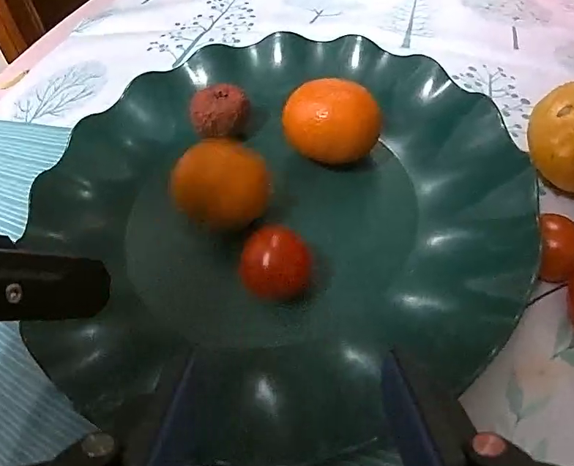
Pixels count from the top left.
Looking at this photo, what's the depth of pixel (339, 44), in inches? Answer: Pixel (339, 44) sits about 10 in away.
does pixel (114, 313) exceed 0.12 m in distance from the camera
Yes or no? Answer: yes
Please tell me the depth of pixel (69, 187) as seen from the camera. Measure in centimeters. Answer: 22 cm from the camera.
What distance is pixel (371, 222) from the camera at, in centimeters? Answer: It's about 19 cm away.
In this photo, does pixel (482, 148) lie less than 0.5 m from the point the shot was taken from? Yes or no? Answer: yes
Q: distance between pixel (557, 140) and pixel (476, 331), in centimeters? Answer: It comes to 10 cm.
